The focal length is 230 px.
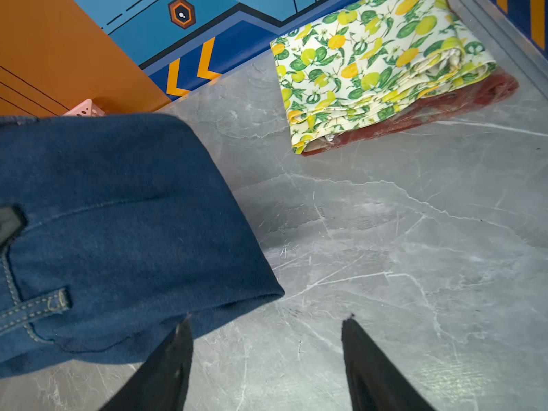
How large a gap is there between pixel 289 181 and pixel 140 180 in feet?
0.677

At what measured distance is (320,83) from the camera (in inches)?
11.86

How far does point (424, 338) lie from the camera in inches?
9.57

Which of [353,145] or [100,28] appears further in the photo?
[100,28]

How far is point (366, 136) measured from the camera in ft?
1.033

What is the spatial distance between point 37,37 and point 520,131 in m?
0.714

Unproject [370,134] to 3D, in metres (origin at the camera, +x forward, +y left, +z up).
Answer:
(0.312, -0.130, 0.090)

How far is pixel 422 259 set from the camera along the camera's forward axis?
0.263m

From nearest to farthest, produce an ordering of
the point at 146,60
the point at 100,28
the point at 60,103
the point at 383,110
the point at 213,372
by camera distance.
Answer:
1. the point at 383,110
2. the point at 213,372
3. the point at 100,28
4. the point at 146,60
5. the point at 60,103

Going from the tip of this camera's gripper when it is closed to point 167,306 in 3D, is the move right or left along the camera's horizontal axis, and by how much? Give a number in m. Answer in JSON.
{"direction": "left", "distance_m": 0.073}

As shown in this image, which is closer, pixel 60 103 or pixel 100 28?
pixel 100 28

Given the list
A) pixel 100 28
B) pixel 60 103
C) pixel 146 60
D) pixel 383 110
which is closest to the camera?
pixel 383 110

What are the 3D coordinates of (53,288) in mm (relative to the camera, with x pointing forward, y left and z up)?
(146, 143, -51)

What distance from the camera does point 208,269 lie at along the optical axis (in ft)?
0.613

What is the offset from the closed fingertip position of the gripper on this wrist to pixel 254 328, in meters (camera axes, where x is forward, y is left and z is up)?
(0.205, 0.021, -0.100)

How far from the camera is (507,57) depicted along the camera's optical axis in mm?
295

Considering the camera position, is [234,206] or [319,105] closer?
[234,206]

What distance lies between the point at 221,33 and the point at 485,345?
56.3 cm

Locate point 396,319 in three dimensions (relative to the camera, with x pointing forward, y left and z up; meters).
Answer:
(0.255, -0.131, -0.114)

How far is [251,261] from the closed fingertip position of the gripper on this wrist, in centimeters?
11.2

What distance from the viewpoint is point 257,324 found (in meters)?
0.301

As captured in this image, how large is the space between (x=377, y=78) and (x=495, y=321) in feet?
0.865

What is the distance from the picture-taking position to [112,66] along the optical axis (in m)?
0.439

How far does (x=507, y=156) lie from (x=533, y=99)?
2.88 inches

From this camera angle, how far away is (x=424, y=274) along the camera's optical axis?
258mm

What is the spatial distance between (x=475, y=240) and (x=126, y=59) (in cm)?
61.4

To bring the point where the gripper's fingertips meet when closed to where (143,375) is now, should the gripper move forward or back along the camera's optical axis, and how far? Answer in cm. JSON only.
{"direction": "back", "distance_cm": 3.0}
